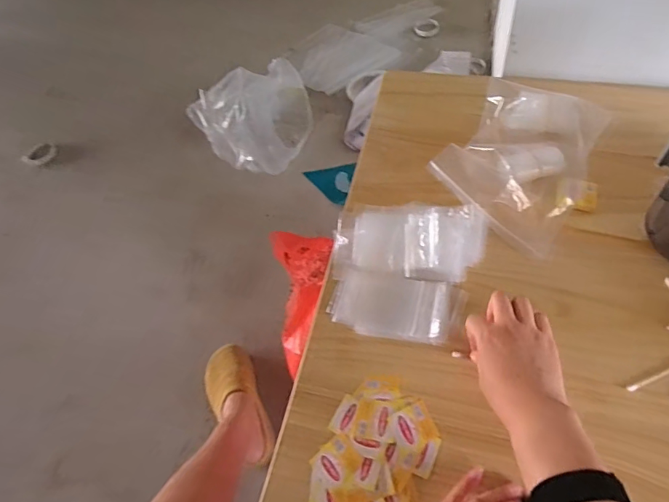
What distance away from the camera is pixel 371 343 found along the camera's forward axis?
0.55 metres

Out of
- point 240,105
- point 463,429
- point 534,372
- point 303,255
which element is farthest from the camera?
point 240,105

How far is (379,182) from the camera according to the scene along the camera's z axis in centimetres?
65.8

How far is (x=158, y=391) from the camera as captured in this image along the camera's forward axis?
118.3 cm

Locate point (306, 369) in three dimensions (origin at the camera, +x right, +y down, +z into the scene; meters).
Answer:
(-0.027, 0.130, 0.557)

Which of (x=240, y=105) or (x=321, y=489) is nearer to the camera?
(x=321, y=489)

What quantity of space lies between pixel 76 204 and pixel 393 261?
1089 millimetres

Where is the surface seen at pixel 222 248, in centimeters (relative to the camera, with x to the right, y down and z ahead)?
(-28.3, -1.6, 127.6)

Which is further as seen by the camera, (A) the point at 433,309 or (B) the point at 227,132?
(B) the point at 227,132

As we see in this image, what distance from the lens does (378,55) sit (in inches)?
57.98

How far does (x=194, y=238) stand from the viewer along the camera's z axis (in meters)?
1.30

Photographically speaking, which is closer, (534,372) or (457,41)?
(534,372)

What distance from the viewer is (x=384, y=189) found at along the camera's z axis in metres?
0.66

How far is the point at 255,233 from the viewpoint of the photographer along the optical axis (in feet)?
4.20

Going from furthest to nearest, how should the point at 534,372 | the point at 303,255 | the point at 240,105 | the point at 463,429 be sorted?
the point at 240,105 > the point at 303,255 > the point at 463,429 > the point at 534,372

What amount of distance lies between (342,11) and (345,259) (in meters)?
2.23

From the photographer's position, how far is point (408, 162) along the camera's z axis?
2.198ft

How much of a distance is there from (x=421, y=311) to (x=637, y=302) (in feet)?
0.83

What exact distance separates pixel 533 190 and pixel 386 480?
1.261ft

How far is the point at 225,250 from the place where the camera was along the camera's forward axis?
127.3 centimetres

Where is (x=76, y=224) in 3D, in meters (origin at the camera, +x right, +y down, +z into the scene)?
(-0.673, -0.082, 1.344)

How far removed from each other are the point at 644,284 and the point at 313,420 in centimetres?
40.9

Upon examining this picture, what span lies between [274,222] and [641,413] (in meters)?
0.98
